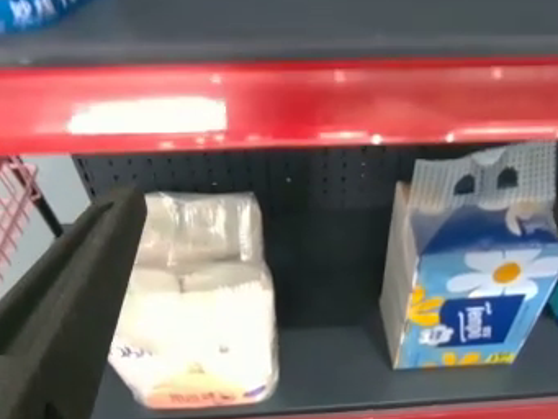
I need the depth offset of the spot at (283, 223) relative to the spot at (247, 38), please. [metres] 0.408 m
Give an estimate of the distance between the spot at (193, 208) and the spot at (429, 380). [metres] 0.291 m
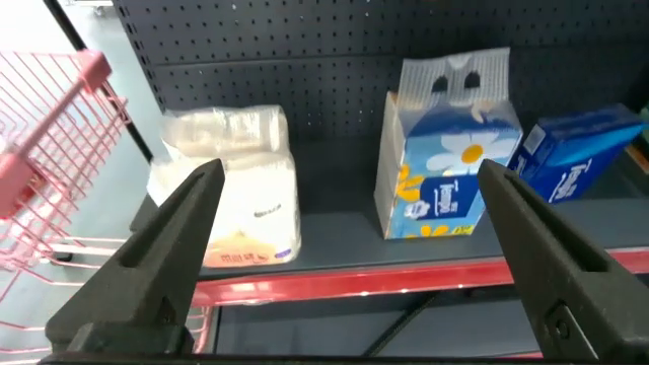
I need the depth offset of the spot at (274, 89) relative to the spot at (251, 297), please. [metres] 0.097 m
Give an estimate of the distance between the spot at (109, 230) and the spot at (127, 163). [metres] 0.289 m
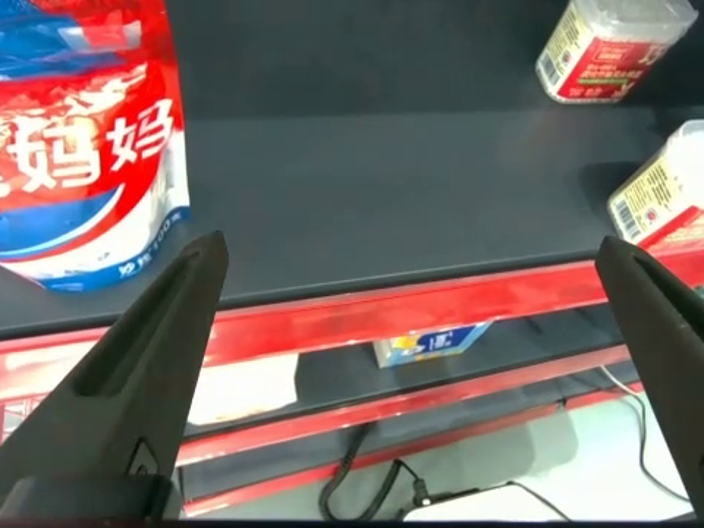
I need the depth offset of the spot at (387, 500) relative to the spot at (682, 68), please. [metres] 0.619 m
Give an estimate of the distance between the spot at (380, 288) and the spot at (311, 165). [metres] 0.106 m
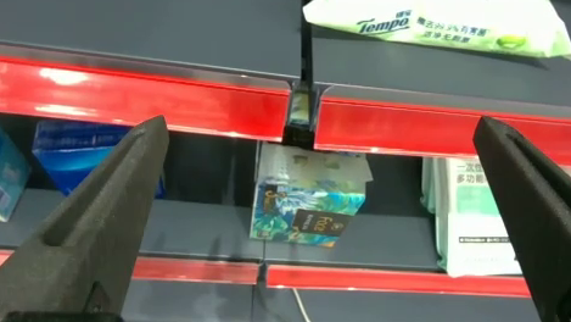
Give an estimate of the distance between the spot at (94, 282) and the spot at (168, 260). [metres] 0.533 m
